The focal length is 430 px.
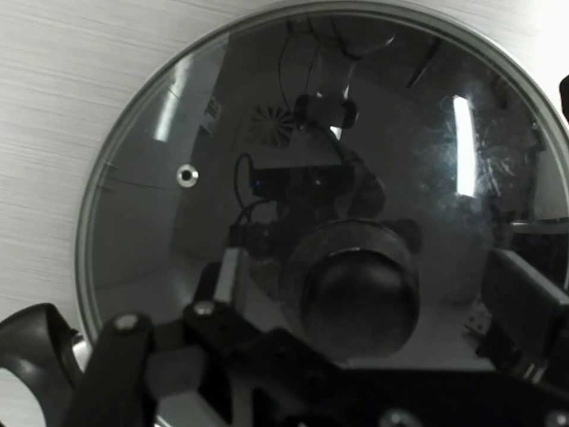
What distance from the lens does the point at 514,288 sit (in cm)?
14.1

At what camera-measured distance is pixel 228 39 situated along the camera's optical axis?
0.20m

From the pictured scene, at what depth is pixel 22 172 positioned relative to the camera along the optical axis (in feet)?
1.02

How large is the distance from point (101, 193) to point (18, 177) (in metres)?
0.14

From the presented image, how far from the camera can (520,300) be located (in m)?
0.14

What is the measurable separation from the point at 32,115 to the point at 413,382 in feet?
1.02

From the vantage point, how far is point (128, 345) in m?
0.10

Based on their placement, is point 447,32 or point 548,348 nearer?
point 548,348

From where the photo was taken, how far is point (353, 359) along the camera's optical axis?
0.561ft

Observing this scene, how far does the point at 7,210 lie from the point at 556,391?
1.136 feet

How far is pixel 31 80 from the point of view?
11.78 inches

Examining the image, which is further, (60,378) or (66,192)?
(66,192)

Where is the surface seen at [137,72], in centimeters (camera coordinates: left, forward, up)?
(10.2, 30.1, 9.8)

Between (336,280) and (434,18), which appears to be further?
(434,18)

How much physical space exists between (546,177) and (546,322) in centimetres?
10.8

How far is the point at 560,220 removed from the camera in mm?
211

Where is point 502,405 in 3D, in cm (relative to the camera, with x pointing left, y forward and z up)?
(-4.3, 8.6, -3.8)

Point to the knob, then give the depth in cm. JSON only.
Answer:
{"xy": [360, 296], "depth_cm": 16.6}
